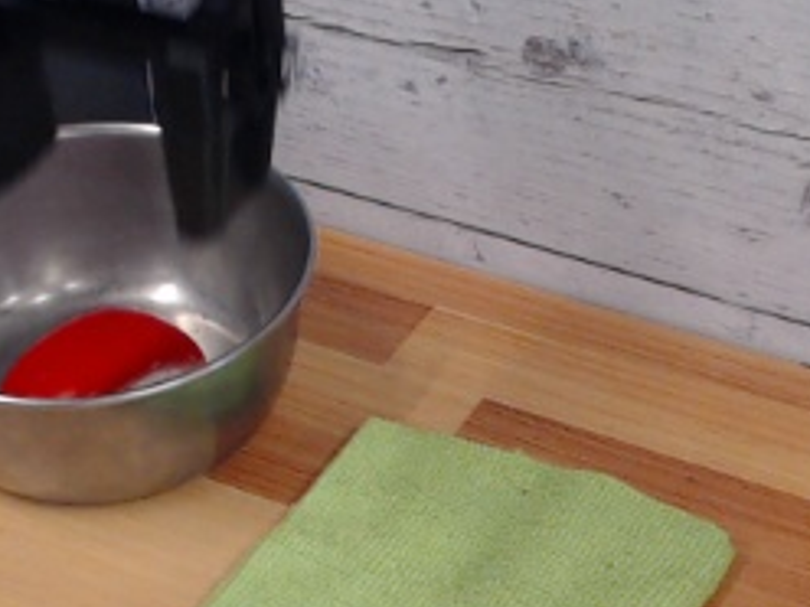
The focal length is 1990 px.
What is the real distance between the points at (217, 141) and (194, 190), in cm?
1.6
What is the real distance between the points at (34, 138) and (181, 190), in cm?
5.8
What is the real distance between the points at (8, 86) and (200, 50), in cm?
7.0
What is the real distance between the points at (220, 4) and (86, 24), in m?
0.032
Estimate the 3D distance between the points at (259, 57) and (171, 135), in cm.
2.6
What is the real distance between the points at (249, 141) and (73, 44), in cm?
4.4
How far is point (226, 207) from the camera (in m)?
0.445
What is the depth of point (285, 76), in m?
0.410
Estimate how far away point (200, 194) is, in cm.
42.8
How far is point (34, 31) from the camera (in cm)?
42.8
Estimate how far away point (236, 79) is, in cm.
41.2
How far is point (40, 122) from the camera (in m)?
0.468
